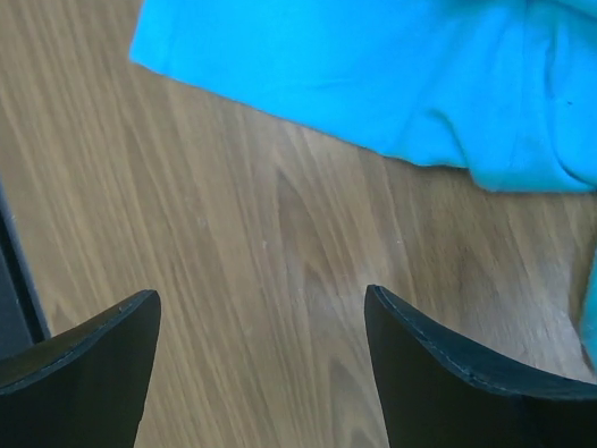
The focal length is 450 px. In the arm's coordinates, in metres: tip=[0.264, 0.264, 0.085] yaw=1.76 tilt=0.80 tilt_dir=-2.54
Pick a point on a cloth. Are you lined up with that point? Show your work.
Cloth: pixel (495, 72)
Where the gripper would land if it went straight down: (314, 264)
Error right in the picture ≈ 0.069 m
Error up in the picture ≈ 0.072 m
Picture right, in the arm's axes = (cos(yaw), sin(yaw)) = (cos(1.76), sin(1.76)) = (-0.188, 0.982)
Picture up, in the arm's axes = (-sin(yaw), cos(yaw)) = (-0.982, -0.188)
Move = error right · picture right + error up · picture up = 0.069 · (-0.188, 0.982) + 0.072 · (-0.982, -0.188) = (-0.084, 0.054) m
New position = tip + move = (0.264, 0.264) + (-0.084, 0.054) = (0.180, 0.318) m
Length of the move = √((-0.084)² + 0.054²) = 0.100 m
Lined up (within 0.02 m)? 0.100 ≥ 0.02, so no
